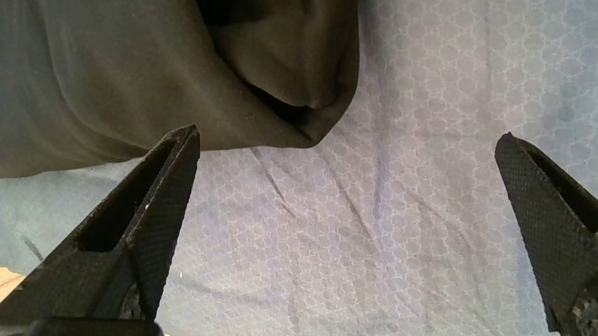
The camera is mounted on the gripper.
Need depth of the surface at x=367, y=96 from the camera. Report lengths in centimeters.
roughly 19.4 centimeters

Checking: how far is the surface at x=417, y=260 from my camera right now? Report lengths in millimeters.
roughly 209 millimeters

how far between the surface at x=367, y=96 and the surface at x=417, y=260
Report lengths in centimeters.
roughly 9.3 centimeters

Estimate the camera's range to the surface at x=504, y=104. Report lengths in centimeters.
roughly 16.5 centimeters

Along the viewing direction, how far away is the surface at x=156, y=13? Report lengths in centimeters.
roughly 15.5 centimeters

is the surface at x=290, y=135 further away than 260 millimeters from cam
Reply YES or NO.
NO

